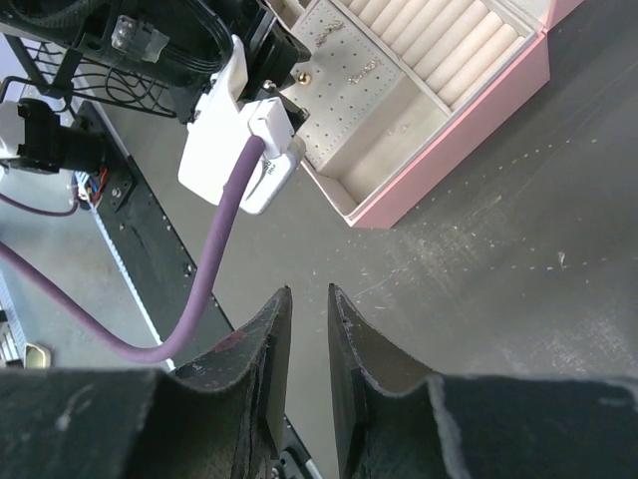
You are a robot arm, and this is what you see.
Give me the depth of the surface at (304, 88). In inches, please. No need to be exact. Around 13in.
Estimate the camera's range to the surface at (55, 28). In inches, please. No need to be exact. The surface at (55, 28) sits about 7in away.
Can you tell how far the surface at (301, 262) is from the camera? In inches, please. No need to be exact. Around 16in.
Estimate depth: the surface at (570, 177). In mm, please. About 287mm from the camera.
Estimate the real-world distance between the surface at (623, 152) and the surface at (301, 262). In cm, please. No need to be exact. I get 29cm.
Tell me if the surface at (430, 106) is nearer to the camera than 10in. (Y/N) N.
